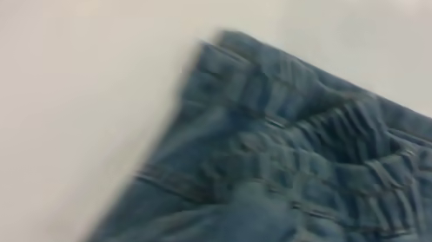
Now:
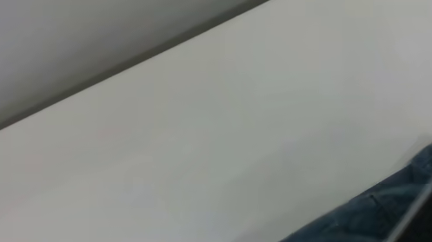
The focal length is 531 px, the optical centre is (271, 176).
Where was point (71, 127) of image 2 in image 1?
out of view
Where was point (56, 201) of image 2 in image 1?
out of view
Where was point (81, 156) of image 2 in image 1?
out of view
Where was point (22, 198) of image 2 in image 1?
out of view
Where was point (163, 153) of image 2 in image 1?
out of view
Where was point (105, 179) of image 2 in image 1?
out of view
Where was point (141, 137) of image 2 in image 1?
out of view
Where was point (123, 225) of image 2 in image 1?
out of view
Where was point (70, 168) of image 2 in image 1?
out of view
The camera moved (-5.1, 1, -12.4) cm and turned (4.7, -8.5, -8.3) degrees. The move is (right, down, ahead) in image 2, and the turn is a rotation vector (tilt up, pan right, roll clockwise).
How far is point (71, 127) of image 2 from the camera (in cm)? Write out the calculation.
Same point in image 1: out of view, so can't triangulate
Depth ≈ 45.8 cm
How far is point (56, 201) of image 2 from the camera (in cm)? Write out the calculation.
Same point in image 1: out of view, so can't triangulate
Depth ≈ 43.1 cm
